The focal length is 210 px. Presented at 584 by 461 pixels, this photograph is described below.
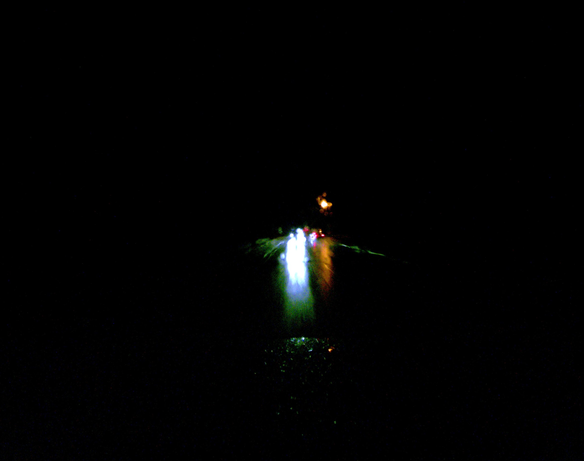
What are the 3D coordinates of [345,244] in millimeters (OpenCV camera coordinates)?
(5150, 1161, 19976)

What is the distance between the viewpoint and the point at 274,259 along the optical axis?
40.4 feet

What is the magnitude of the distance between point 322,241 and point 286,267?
51.8 ft

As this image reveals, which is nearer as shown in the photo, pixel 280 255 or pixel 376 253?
pixel 376 253

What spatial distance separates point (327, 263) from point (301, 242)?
1641 cm

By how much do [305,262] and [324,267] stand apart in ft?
6.36

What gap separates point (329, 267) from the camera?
9.22 metres

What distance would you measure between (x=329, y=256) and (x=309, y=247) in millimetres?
6680

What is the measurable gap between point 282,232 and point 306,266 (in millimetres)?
45502

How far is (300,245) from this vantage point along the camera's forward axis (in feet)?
73.7

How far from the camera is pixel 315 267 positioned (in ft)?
30.1

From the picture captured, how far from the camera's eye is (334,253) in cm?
1405

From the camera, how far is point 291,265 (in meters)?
10.2

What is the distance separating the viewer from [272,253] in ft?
49.1

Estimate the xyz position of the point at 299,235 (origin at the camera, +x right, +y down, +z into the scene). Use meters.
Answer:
(1.33, 0.53, 39.76)

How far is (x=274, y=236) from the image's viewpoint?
3825 cm

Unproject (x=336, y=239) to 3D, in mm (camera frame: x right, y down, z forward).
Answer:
(6075, 939, 28755)

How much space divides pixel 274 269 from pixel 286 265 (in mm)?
1062

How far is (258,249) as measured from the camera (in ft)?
58.3
